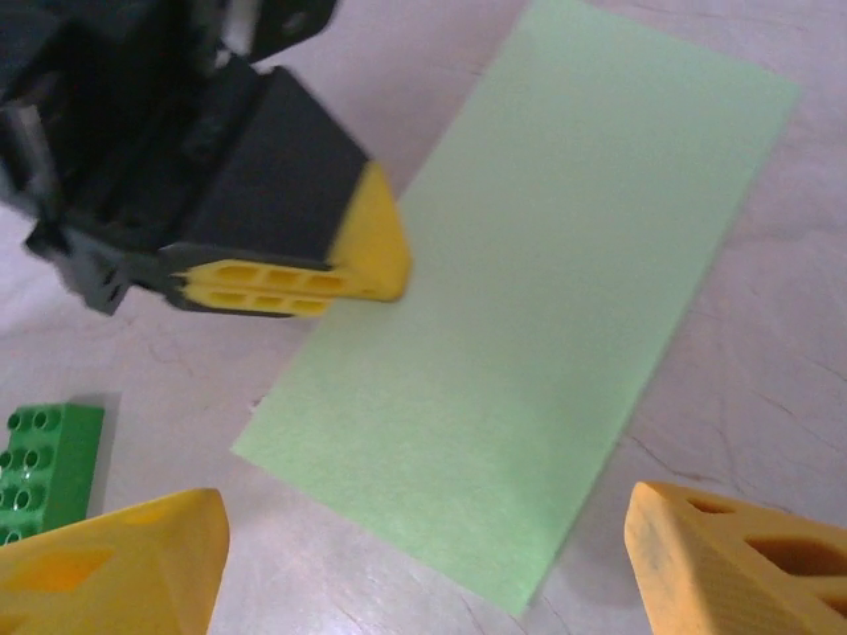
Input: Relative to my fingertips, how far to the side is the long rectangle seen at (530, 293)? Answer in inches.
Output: 1.4 to the right
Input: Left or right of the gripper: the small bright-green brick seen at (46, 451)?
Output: left
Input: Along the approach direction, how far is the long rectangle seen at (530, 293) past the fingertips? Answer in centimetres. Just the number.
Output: 9.7
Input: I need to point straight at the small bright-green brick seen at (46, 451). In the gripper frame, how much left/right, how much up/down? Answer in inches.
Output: 6.2 to the left / 2.9 down
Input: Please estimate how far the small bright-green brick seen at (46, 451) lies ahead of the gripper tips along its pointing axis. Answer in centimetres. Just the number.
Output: 10.1
